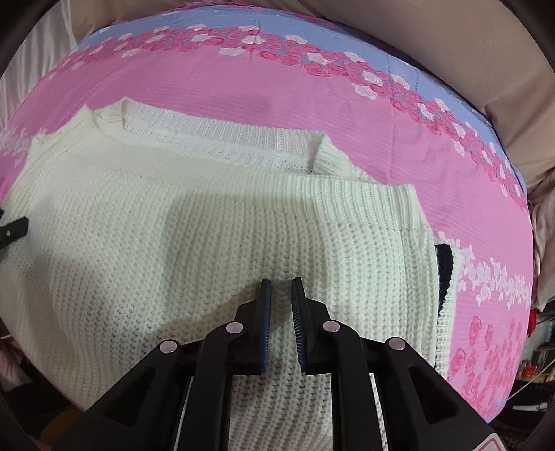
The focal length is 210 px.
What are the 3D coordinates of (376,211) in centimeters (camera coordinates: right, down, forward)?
(6.9, -1.5, 14.1)

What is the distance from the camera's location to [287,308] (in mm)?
107

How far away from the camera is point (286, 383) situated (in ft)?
0.291

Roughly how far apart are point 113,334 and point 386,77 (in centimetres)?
45.2

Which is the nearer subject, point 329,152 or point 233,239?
point 233,239

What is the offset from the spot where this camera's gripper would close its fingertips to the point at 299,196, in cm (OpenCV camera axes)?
(1.2, -6.1, 1.1)

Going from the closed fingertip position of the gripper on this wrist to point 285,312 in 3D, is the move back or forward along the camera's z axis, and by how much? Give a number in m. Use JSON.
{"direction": "back", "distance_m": 0.024}

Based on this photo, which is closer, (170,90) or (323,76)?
(170,90)

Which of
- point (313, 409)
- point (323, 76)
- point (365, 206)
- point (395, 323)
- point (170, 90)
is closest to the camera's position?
point (313, 409)

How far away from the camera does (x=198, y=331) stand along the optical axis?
9.6 centimetres

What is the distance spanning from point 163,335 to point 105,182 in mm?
104

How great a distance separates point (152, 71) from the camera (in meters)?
0.187

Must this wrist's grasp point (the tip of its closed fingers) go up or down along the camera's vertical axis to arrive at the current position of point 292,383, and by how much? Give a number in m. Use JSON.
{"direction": "down", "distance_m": 0.039}

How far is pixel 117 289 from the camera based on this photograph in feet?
0.293

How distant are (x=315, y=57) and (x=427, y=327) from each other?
13.89 inches

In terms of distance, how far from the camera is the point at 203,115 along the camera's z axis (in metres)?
0.176

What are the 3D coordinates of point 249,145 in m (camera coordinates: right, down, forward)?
(-0.024, -0.071, 0.163)

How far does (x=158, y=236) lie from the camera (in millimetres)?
107

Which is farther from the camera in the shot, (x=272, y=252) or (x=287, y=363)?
(x=272, y=252)

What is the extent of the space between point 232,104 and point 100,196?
0.150 metres

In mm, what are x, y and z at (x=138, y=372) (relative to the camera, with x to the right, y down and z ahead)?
(-48, 47, 49)

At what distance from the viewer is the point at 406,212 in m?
0.140

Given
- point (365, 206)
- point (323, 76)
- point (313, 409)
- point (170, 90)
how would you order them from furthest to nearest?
point (323, 76) → point (170, 90) → point (365, 206) → point (313, 409)

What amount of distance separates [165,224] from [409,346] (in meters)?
0.133

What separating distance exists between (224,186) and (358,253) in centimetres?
9.5

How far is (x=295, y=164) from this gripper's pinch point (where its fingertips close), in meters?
0.097

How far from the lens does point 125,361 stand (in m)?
0.077
